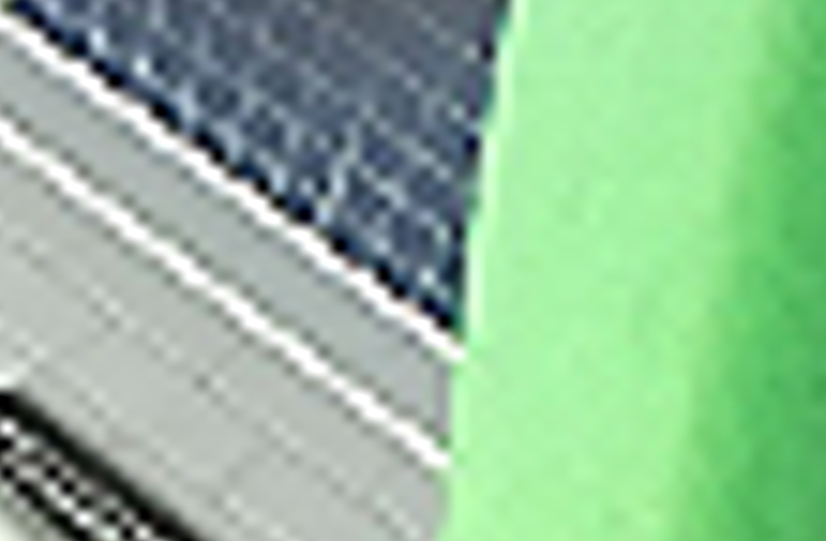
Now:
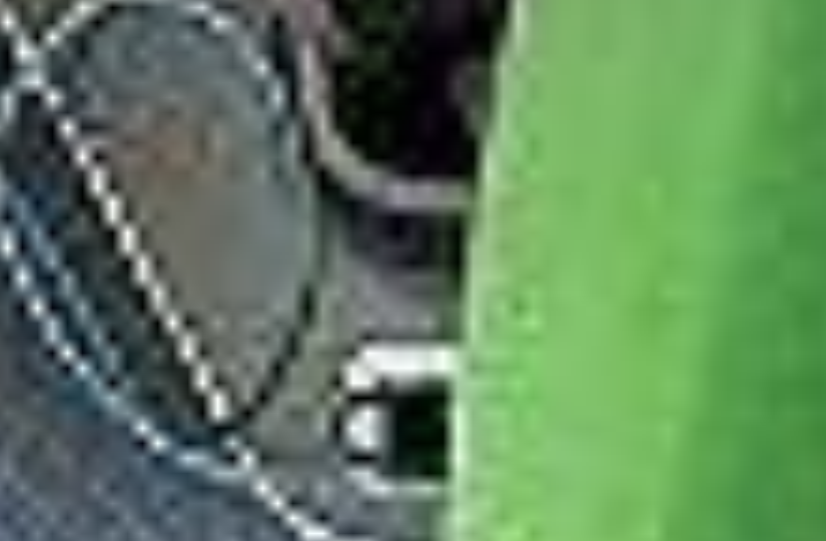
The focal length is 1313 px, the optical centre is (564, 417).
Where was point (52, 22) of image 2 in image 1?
out of view
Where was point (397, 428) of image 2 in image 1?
out of view
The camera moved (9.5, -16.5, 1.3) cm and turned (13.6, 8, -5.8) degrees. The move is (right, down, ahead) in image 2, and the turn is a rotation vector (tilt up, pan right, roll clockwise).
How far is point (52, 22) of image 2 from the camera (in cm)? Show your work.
In image 1: out of view, so can't triangulate
Depth by eye ≈ 51.6 cm
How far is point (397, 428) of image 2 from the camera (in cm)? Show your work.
In image 1: out of view, so can't triangulate
Depth by eye ≈ 47.3 cm
